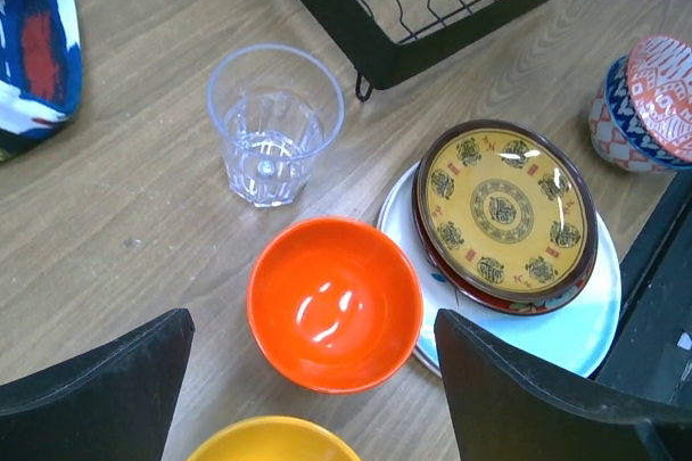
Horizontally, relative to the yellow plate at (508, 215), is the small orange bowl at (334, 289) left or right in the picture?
Left.
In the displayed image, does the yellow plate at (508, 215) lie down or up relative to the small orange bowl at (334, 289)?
Up.
